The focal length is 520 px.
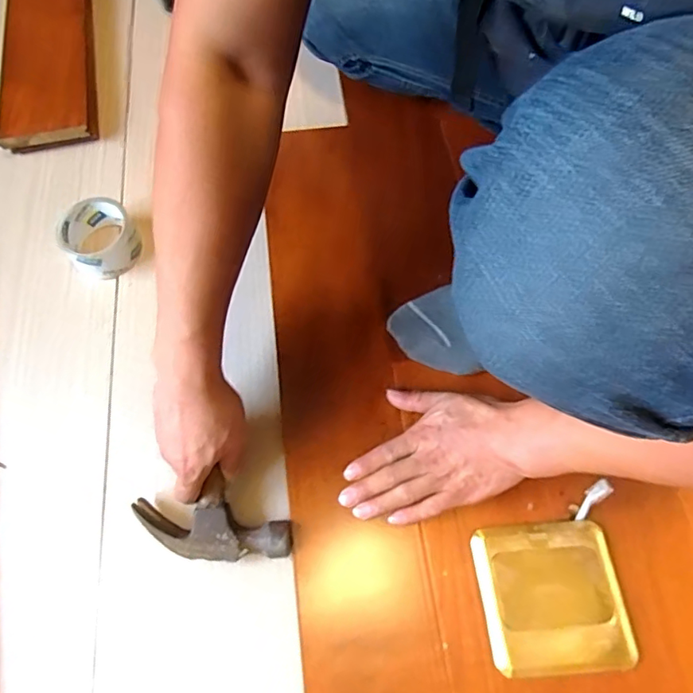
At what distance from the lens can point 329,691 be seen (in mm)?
457

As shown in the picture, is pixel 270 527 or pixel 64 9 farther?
pixel 64 9

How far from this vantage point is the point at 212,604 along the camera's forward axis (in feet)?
1.661

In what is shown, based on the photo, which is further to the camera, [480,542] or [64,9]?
[64,9]

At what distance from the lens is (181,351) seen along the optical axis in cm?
41.1

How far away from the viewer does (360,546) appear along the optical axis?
505mm

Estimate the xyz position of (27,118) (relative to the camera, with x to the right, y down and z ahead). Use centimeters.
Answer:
(-46.0, -32.9, 68.8)

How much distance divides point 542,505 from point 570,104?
1.469 feet

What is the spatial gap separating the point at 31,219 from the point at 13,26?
360 millimetres

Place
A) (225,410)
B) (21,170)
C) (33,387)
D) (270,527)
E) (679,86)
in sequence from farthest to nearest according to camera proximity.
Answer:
(21,170), (33,387), (270,527), (225,410), (679,86)

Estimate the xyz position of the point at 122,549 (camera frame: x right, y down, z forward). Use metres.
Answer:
(-0.229, 0.206, 0.508)

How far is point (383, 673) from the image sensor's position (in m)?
0.466

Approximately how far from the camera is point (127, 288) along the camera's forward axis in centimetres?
61.4

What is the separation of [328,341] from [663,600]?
391mm

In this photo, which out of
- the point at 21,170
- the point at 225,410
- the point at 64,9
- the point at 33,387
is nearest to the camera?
the point at 225,410

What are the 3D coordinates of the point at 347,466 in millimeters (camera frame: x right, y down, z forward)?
(-2, 121, 530)

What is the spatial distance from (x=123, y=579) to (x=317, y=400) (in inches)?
10.45

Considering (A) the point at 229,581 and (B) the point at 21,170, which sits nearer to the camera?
(A) the point at 229,581

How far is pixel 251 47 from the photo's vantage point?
34.0 centimetres

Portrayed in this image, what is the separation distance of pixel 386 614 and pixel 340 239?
0.410 meters

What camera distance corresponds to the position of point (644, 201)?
14.8 cm

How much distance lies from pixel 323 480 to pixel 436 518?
0.114 metres

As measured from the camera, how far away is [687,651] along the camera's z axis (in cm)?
49.7
